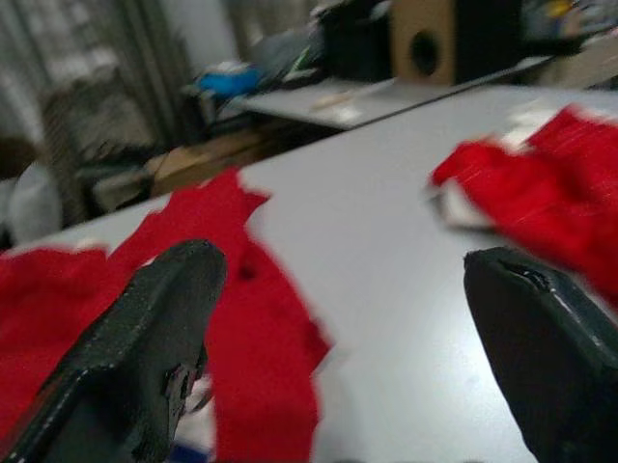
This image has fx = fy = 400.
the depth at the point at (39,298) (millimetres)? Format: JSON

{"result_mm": 286}

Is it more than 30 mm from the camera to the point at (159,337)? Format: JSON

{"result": true}

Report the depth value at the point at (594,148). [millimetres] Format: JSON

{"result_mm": 372}

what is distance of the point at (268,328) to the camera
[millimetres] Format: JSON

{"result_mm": 257}

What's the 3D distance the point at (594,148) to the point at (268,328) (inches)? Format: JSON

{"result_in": 13.7}

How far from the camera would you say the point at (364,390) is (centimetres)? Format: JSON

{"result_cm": 25.7}

